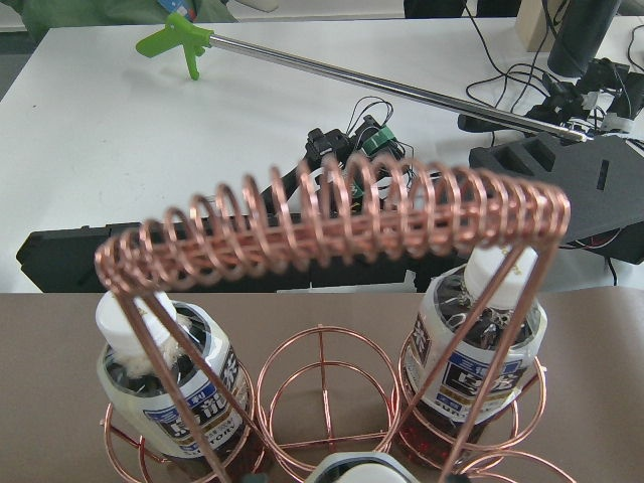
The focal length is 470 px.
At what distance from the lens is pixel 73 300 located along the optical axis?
17.85 inches

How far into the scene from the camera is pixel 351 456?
0.657ft

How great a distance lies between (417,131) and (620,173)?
309 millimetres

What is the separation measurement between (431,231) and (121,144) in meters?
0.747

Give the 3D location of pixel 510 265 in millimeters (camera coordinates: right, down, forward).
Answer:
(49, 5, 121)

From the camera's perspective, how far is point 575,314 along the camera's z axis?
42.9 cm

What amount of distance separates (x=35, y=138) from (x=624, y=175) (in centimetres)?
83.0

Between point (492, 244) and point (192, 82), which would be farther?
point (192, 82)

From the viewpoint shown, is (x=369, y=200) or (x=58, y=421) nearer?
(x=369, y=200)

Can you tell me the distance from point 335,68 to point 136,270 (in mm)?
666

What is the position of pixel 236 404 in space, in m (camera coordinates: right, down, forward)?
(-0.038, 0.070, 0.206)

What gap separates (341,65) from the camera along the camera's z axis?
84.9cm

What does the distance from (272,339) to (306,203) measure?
344mm

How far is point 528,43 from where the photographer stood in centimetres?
86.1

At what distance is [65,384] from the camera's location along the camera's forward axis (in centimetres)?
40.2

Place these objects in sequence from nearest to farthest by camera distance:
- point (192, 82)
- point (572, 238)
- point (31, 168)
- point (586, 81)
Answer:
point (572, 238) < point (586, 81) < point (31, 168) < point (192, 82)

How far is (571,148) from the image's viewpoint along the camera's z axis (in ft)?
1.747

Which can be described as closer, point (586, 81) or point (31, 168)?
point (586, 81)

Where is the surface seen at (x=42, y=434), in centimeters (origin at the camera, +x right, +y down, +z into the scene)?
(-22.7, 15.4, 37.7)

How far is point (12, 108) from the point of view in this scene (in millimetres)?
799

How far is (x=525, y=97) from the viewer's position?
0.784 metres

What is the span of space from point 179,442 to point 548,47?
900 mm

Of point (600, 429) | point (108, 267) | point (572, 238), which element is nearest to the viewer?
point (108, 267)
